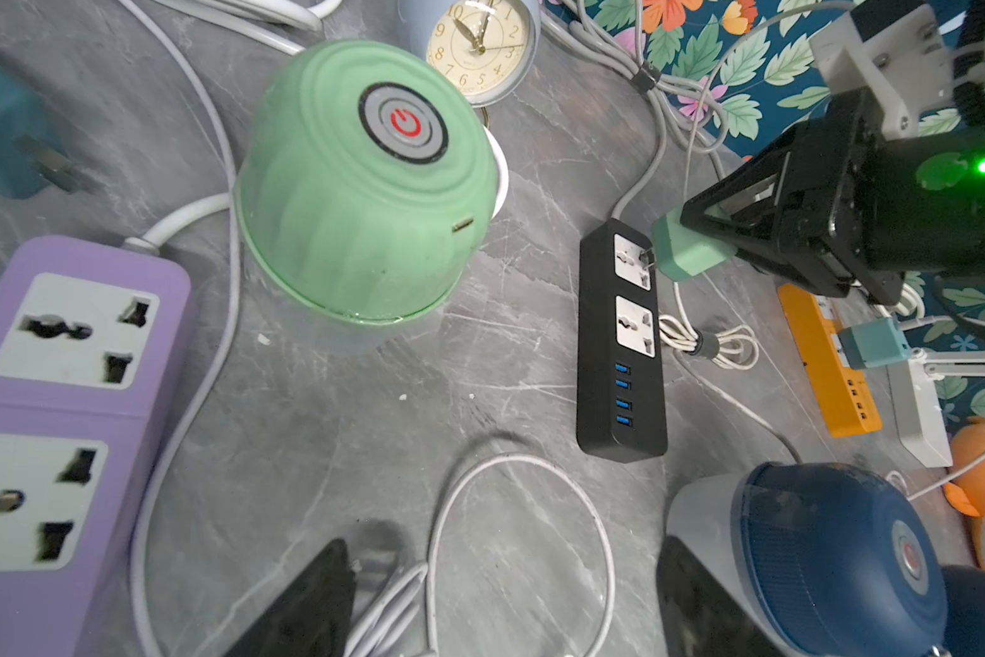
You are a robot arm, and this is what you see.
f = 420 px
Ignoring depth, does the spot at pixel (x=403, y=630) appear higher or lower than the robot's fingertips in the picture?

Lower

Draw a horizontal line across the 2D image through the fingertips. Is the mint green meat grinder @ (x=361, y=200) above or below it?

Above

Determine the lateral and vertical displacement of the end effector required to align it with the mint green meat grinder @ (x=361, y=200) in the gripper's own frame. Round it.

Left 4 cm and up 6 cm

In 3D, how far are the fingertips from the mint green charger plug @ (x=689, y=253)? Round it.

Around 22 cm

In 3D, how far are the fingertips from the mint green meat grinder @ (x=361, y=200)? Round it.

Around 10 cm

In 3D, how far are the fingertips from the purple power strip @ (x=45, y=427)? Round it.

Around 15 cm

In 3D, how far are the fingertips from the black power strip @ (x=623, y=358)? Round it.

Around 19 cm

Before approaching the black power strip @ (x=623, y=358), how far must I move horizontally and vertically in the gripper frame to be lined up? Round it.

Right 7 cm and down 6 cm

